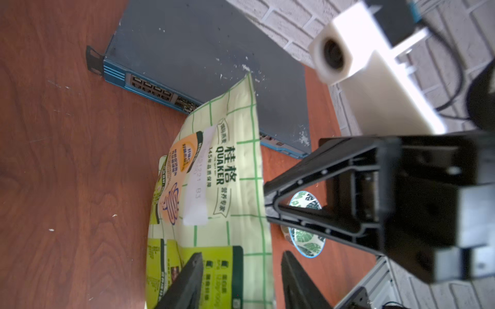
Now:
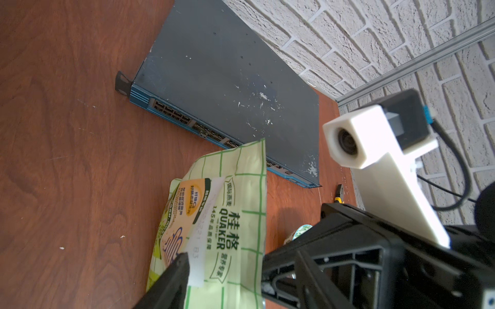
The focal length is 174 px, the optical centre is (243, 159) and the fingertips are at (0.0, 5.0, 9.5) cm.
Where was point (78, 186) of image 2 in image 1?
[60, 168]
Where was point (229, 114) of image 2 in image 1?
[212, 86]
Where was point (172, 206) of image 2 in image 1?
[165, 172]
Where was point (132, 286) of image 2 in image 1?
[130, 263]
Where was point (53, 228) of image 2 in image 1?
[39, 211]
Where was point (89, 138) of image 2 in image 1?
[66, 119]
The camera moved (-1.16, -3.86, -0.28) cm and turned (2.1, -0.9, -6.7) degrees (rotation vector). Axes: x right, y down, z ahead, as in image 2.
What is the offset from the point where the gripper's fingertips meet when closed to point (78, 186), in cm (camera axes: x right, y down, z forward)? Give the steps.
Match in image 1: (60, 168)
Lens distortion: small
With the camera's turn undone = (60, 168) rotated by (-2.1, 0.9, 6.7) degrees = (65, 153)
Parallax in y = 153 - 186 = -33 px
Pixels from centre = 153 - 159 = -6 px
Depth = (focal length · move down - pixels from centre · move ahead) / parallax = (174 · (-3.86) - (-6) · (-0.28)) / (-33) = (-671.64 - 1.68) / (-33) = -673.32 / (-33) = 20.4 cm
Right of the camera ≈ -19.5 cm
Down from the camera ≈ 3.0 cm
From the fingertips = (right, down, depth) - fingertips = (-19.5, 3.0, 20.4) - (0.0, 5.0, 9.5) = (-19.5, -2.0, 10.9) cm
Is that point where the fingertips would close? no
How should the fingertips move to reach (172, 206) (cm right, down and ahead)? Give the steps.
Match in image 1: (165, 172)
Lens distortion: small
With the camera's turn undone = (165, 172) rotated by (-2.1, 0.9, 6.7) degrees = (167, 169)
Parallax in y = 169 - 206 = -37 px
Pixels from centre = 169 - 159 = 10 px
Depth = (focal length · move down - pixels from centre · move ahead) / parallax = (174 · (-3.86) - 10 · (-0.28)) / (-37) = (-671.64 - (-2.8)) / (-37) = -668.84 / (-37) = 18.1 cm
Right of the camera ≈ -7.4 cm
Down from the camera ≈ 4.6 cm
From the fingertips = (right, down, depth) - fingertips = (-7.4, 4.6, 18.1) - (0.0, 5.0, 9.5) = (-7.4, -0.4, 8.6) cm
Is that point where the fingertips would close? no
